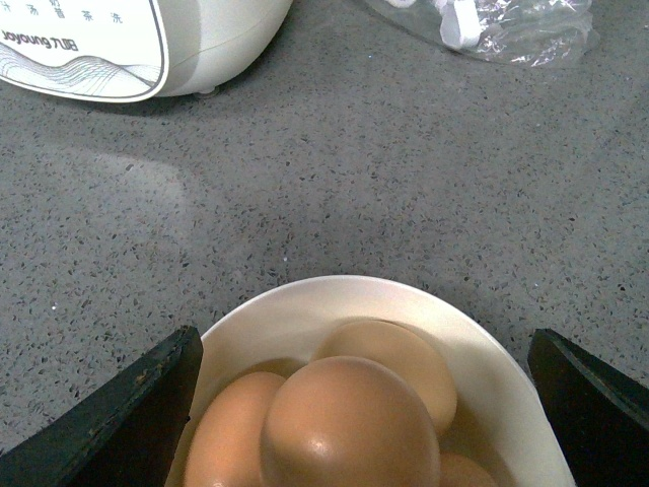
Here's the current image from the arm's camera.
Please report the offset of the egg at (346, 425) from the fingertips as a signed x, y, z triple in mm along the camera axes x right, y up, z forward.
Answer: (-4, -13, -21)
